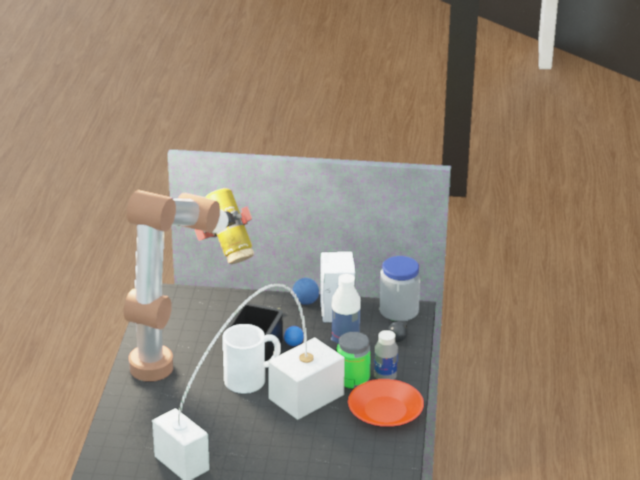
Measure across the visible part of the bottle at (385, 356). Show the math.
True size ≈ 9.6 cm
Opposite edges: (385, 378), (387, 331)
Apparent size = √((387 - 385)² + (378 - 331)²) = 47 px
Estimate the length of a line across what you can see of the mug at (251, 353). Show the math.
True size ≈ 12.6 cm
Opposite edges: (251, 326), (251, 391)
Apparent size = 391 - 326 = 65 px
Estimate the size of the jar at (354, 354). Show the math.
True size ≈ 11.0 cm
Opposite edges: (354, 332), (354, 388)
Apparent size = 388 - 332 = 56 px
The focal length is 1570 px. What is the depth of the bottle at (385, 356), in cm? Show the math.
Depth = focal length × true size / apparent size = 1570 × 9.6 / 47 = 320.7 cm
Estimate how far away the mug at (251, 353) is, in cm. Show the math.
Depth = focal length × true size / apparent size = 1570 × 12.6 / 65 = 304.3 cm
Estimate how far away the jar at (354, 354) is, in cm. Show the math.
Depth = focal length × true size / apparent size = 1570 × 11.0 / 56 = 308.4 cm
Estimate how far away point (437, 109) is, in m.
5.904
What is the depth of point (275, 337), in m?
3.052
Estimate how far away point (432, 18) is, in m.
6.612
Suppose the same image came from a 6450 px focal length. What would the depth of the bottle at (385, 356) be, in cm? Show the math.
Depth = focal length × true size / apparent size = 6450 × 9.6 / 47 = 1317.4 cm
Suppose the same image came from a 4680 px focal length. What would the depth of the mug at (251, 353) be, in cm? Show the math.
Depth = focal length × true size / apparent size = 4680 × 12.6 / 65 = 907.2 cm
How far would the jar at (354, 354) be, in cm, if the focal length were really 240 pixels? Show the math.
Depth = focal length × true size / apparent size = 240 × 11.0 / 56 = 47.1 cm
